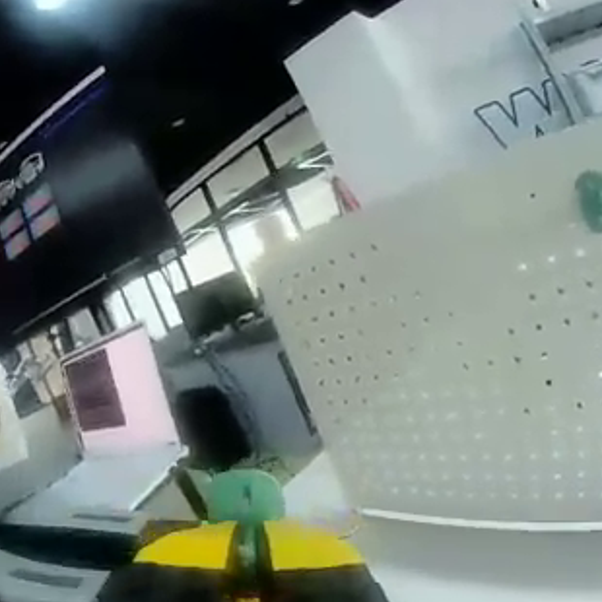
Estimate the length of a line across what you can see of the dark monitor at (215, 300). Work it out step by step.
Real span ~ 37.9 cm
Edges: (208, 282), (227, 327)
Span in the image = sqrt((227 - 208)**2 + (327 - 282)**2) = 49 px
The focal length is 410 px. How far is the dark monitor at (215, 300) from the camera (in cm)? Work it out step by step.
Distance = focal length * real span / span in the image = 410 * 37.9 / 49 = 317.1 cm
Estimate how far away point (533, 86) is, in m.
1.722
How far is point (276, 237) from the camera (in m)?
4.377
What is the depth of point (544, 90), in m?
1.675
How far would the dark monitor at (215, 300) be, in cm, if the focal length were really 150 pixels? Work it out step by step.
Distance = focal length * real span / span in the image = 150 * 37.9 / 49 = 116.0 cm
